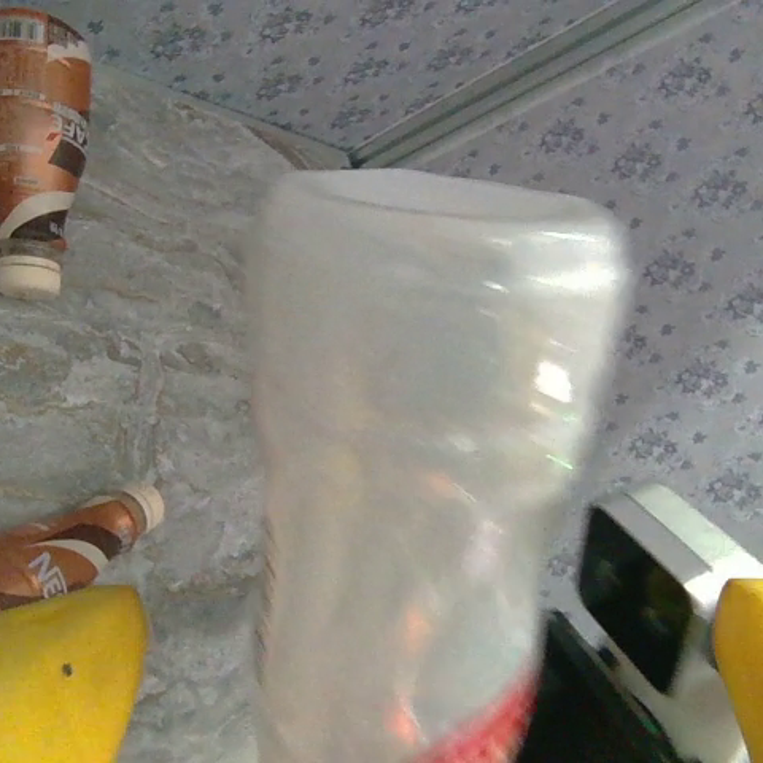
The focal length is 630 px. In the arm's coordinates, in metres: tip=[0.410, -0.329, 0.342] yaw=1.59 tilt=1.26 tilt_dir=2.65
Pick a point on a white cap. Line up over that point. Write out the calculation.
White cap: at (29, 278)
Where the gripper would land: left of the picture
Offset right in the picture: about 0.016 m
Offset up in the picture: about 0.210 m
Picture right, in the arm's axes = (cos(yaw), sin(yaw)) = (cos(1.59), sin(1.59)) = (-0.019, 1.000)
Picture up, in the arm's axes = (-sin(yaw), cos(yaw)) = (-1.000, -0.019)
Move = offset right * picture right + offset up * picture up = 0.016 * (-0.019, 1.000) + 0.210 * (-1.000, -0.019) = (-0.210, 0.012) m
Goal = tip + move = (0.410, -0.329) + (-0.210, 0.012) = (0.200, -0.317) m
Length of the move = sqrt((-0.210)^2 + 0.012^2) = 0.210 m
Lined up before the move (within 0.02 m)? 0.210 >= 0.02, so no
